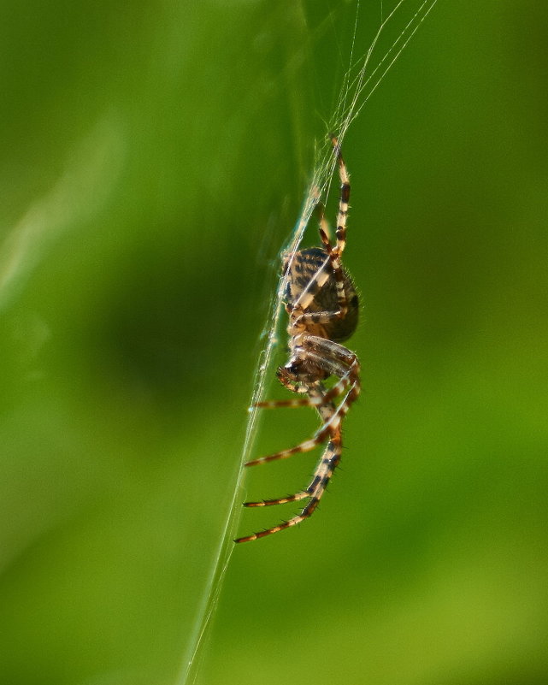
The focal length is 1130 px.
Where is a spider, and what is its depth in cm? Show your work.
Position in the image: (316, 351)
Endpoints: (296, 522), (337, 139)
Apparent size = sqrt((337 - 296)**2 + (522 - 139)**2) = 385 px
Real size ~ 2.4 cm
Depth = focal length * real size / apparent size = 1130 * 2.4 / 385 = 7.0 cm
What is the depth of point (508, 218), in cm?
7.7
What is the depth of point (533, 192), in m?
0.08
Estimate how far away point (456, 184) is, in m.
0.07
